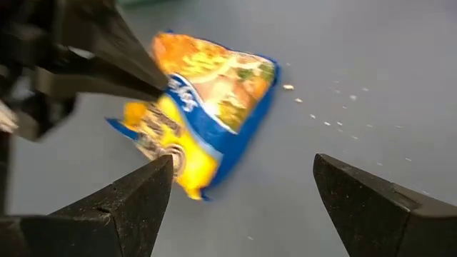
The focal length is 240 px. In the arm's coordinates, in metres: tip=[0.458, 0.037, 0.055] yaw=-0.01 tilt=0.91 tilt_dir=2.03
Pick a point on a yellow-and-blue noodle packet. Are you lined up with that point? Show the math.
Yellow-and-blue noodle packet: pixel (197, 126)
Where the gripper would land if lowered vertically: (283, 185)
Offset right in the image ≈ -0.045 m
Offset up in the image ≈ 0.039 m
Image right, in the arm's axes = (cos(yaw), sin(yaw)) = (cos(-0.01), sin(-0.01)) = (1.000, -0.010)
Image up, in the arm's axes = (-sin(yaw), cos(yaw)) = (0.010, 1.000)
Move = offset right × image right + offset up × image up = -0.045 × (1.000, -0.010) + 0.039 × (0.010, 1.000) = (-0.045, 0.039) m
New position = tip + move = (0.458, 0.037) + (-0.045, 0.039) = (0.413, 0.076) m
Length of the move = √((-0.045)² + 0.039²) = 0.060 m
Lined up (within 0.02 m)? 0.060 ≥ 0.02, so no
